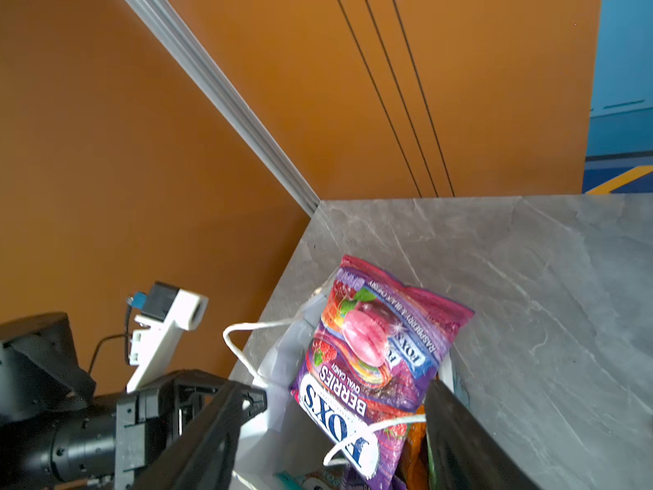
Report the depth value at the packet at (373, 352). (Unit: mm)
about 222mm
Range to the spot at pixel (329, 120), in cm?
about 56.5cm
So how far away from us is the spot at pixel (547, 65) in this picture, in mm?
about 333mm
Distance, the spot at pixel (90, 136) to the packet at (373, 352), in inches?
about 22.2in
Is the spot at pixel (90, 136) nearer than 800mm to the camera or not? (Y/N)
Y
